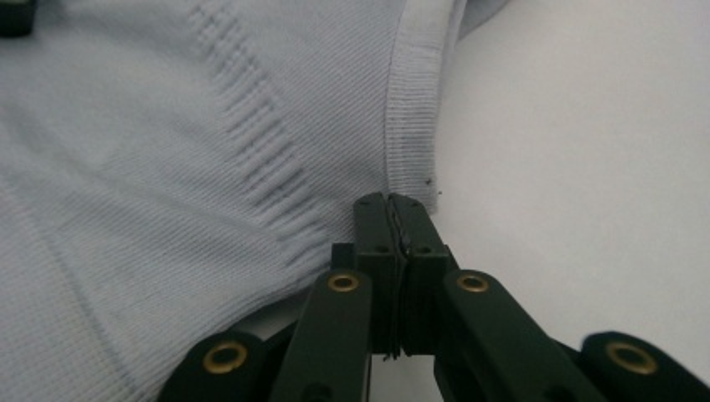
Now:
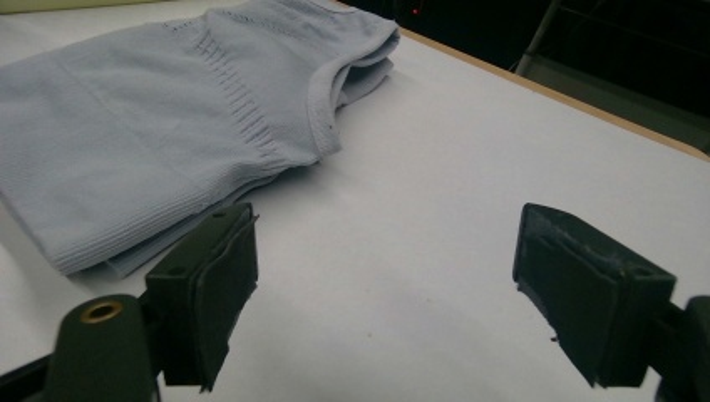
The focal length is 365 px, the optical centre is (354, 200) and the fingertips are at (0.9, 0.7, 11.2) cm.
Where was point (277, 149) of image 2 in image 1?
[318, 228]
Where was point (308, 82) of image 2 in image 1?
[393, 49]
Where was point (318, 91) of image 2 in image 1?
[413, 75]
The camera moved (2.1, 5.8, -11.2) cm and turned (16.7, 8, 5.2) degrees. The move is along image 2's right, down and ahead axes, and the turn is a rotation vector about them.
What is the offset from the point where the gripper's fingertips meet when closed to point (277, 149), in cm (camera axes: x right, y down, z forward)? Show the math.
In image 1: (318, 228)
Lens distortion: small
Without the rotation = (318, 228) rotated by (-16.7, -8, -5.2) degrees = (269, 349)
Shift in y = 349 - 149 = 200 px
Pixels from centre = 349 - 200 = 149 px
Depth = (focal length * move down - pixels from centre * move ahead) / shift = (365 * 5.8 - 149 * (-11.2)) / 200 = (2117 - (-1668.8)) / 200 = 3785.8 / 200 = 18.9 cm
Right of the camera = (x - centre x) * depth / focal length = (277 - 354) * 18.9 / 365 = -4.0 cm
Down from the camera = (y - centre y) * depth / focal length = (149 - 200) * 18.9 / 365 = -2.6 cm
From the fingertips = (right, down, depth) - fingertips = (-4.0, -2.6, 18.9) - (0.9, 0.7, 11.2) = (-4.9, -3.3, 7.7) cm
Would the fingertips close on that exact spot? no
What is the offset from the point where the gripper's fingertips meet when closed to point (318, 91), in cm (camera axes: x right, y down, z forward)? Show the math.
In image 1: (413, 75)
Lens distortion: small
Without the rotation = (413, 75) rotated by (-16.7, -8, -5.2) degrees = (353, 184)
Shift in y = 184 - 91 = 93 px
Pixels from centre = 184 - 200 = -16 px
Depth = (focal length * move down - pixels from centre * move ahead) / shift = (365 * 5.8 - (-16) * (-11.2)) / 93 = (2117 - 179.2) / 93 = 1937.8 / 93 = 20.8 cm
Right of the camera = (x - centre x) * depth / focal length = (318 - 354) * 20.8 / 365 = -2.1 cm
Down from the camera = (y - centre y) * depth / focal length = (91 - 200) * 20.8 / 365 = -6.2 cm
From the fingertips = (right, down, depth) - fingertips = (-2.1, -6.2, 20.8) - (0.9, 0.7, 11.2) = (-3.0, -6.9, 9.6) cm
Would the fingertips close on that exact spot? no
